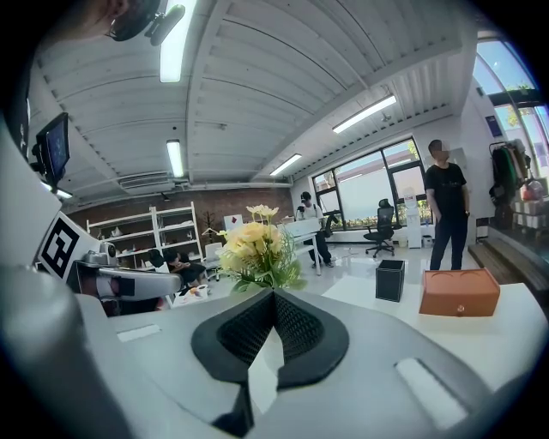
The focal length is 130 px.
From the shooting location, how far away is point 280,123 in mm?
2075

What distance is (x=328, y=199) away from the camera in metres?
4.35

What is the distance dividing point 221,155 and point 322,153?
9.338 feet

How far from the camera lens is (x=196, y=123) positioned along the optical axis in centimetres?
159.4

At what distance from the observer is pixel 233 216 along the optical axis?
3566 millimetres

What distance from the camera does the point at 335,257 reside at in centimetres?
288.4

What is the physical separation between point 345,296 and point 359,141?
4.01 meters

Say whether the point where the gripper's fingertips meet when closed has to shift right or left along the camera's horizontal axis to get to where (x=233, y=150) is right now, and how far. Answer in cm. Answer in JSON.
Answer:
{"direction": "left", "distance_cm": 90.9}

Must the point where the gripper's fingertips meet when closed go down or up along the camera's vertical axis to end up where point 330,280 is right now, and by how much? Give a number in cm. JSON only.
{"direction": "down", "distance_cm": 89.7}

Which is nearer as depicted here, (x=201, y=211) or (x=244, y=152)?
(x=244, y=152)

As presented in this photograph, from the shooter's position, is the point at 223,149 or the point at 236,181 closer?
the point at 223,149

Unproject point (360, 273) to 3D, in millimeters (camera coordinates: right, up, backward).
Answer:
(1434, -843, -1837)

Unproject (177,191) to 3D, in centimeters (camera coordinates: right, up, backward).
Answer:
(-276.5, 90.0, -314.3)

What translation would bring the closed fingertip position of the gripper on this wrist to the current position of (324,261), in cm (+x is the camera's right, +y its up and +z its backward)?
(108.7, -77.9, -250.4)

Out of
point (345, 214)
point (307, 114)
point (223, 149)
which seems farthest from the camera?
point (345, 214)

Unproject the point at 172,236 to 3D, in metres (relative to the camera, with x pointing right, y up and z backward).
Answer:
(-2.810, -0.363, -3.058)

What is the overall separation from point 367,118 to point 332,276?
328.3 cm

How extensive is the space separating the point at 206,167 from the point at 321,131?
295.6cm

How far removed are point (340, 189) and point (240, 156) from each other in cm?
319.6

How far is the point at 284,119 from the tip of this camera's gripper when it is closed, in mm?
2695

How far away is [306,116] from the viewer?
75.98 inches

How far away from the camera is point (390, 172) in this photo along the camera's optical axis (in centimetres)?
256.4

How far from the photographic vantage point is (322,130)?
2408mm

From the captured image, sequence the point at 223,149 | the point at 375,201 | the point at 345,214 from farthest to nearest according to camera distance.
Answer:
1. the point at 345,214
2. the point at 375,201
3. the point at 223,149

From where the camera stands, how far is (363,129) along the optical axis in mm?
2301

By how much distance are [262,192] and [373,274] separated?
4216mm
